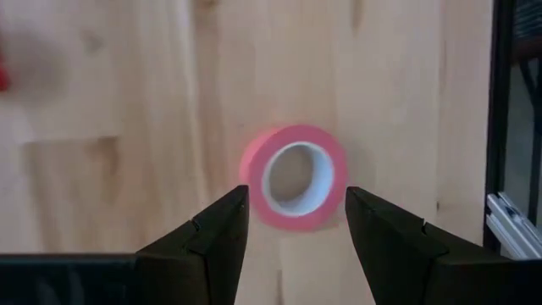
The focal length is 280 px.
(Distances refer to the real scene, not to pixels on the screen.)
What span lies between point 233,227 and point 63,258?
0.048 meters

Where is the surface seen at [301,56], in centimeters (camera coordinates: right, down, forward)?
(1.8, -6.2, 17.3)

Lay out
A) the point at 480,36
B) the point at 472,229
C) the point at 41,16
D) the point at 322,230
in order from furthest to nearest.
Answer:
the point at 472,229
the point at 480,36
the point at 322,230
the point at 41,16

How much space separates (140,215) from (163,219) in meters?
0.013

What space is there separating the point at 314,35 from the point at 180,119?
99mm

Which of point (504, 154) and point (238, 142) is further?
point (504, 154)

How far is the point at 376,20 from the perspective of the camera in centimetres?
18.6

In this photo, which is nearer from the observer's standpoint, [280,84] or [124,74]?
[124,74]

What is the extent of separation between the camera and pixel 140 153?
151mm

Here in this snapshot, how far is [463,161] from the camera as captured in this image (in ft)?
0.744

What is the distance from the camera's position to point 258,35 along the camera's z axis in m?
0.163

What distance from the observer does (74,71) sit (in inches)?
5.41

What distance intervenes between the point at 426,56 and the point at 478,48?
0.176ft

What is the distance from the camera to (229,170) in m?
0.167

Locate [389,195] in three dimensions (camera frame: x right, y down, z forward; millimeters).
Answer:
(88, 31, 207)

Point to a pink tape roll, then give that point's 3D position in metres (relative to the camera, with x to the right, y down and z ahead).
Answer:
[295,176], at (0.015, 0.014, 0.181)

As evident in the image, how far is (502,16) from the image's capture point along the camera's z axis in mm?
219

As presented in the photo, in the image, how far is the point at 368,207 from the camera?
0.276 feet
